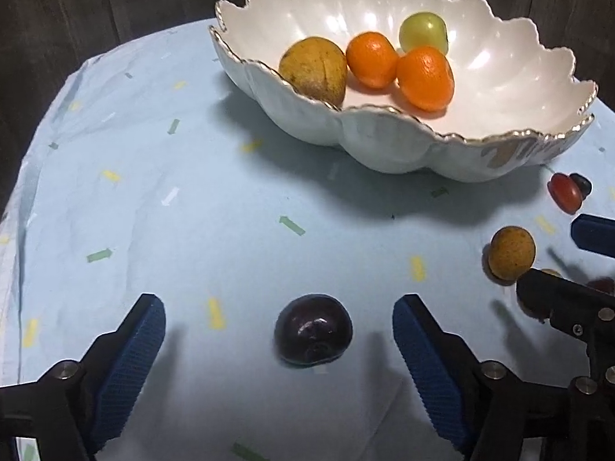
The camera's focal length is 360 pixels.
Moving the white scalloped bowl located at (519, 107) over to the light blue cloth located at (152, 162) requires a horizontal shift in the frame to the left.
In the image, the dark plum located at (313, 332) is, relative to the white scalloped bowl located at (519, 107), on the left.
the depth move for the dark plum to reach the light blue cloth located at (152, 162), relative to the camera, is farther
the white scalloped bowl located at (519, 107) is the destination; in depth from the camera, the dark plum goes farther
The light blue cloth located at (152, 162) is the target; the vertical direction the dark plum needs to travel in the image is up.
